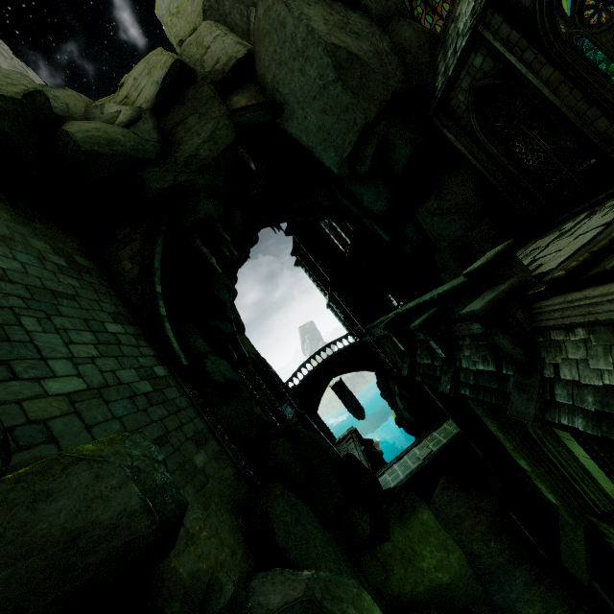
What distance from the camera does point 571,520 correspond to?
9.57 meters

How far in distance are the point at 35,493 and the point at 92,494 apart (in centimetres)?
60

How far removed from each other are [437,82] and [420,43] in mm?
1600

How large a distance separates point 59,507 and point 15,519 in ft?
1.36

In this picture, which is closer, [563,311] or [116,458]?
[116,458]

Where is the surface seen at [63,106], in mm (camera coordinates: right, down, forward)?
(-8442, -6977, 10656)

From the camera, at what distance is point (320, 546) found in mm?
9477

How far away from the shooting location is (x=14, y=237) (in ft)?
27.5

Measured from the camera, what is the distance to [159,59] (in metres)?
11.8

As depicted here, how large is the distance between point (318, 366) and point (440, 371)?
19771 millimetres

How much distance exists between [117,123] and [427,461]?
69.7ft

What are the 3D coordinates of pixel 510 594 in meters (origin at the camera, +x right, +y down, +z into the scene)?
(8.69, 12.25, 13.09)

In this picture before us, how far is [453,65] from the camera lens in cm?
930

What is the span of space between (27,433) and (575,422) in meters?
9.35

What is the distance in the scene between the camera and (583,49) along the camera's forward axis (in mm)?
7180

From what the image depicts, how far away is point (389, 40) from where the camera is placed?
11250 mm

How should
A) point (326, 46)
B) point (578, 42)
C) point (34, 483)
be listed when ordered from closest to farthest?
point (34, 483), point (578, 42), point (326, 46)

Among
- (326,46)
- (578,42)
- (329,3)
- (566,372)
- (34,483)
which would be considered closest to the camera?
(34,483)

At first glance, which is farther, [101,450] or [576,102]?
[576,102]

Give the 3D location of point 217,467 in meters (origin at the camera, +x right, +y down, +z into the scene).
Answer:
(-2.75, 4.93, 9.42)

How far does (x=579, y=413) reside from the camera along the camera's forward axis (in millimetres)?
5316

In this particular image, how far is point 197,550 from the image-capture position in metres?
6.55

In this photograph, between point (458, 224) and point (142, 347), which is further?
point (458, 224)
